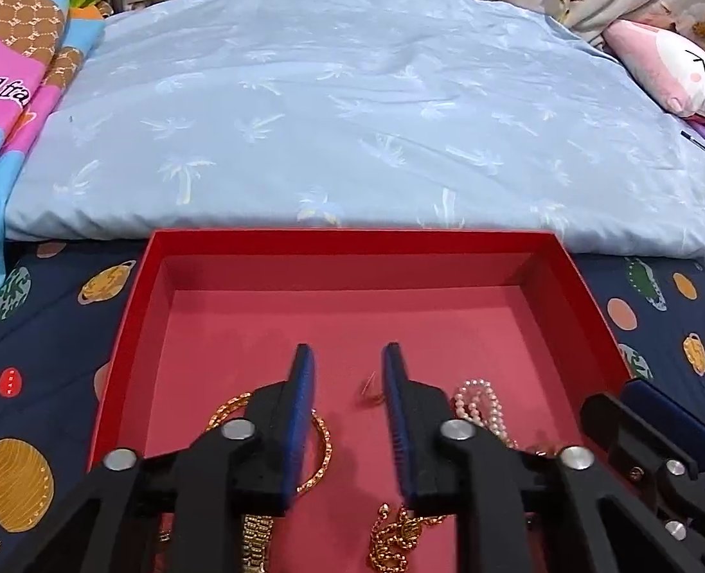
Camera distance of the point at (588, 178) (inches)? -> 12.3
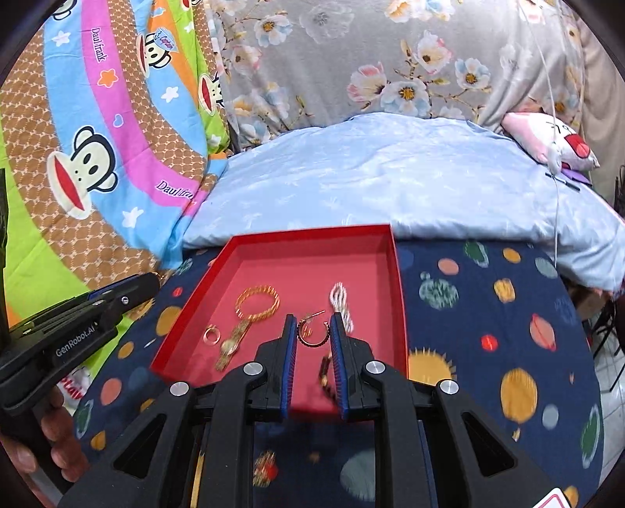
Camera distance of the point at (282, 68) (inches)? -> 30.7
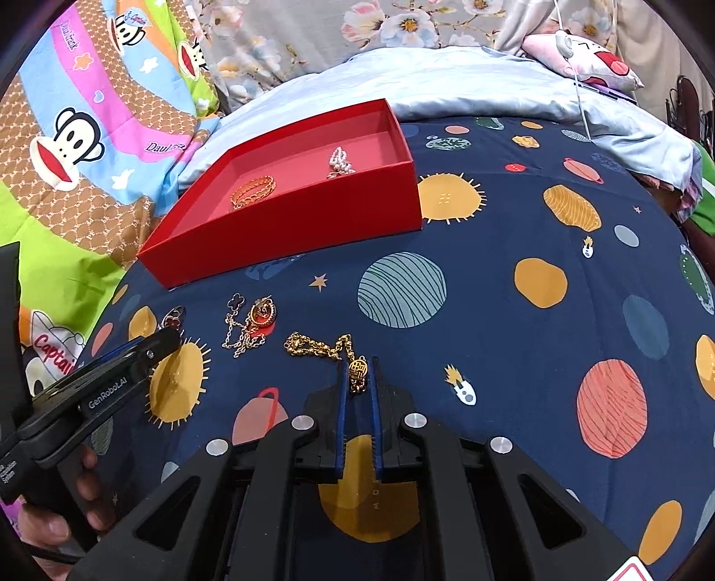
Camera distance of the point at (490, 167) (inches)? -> 8.3
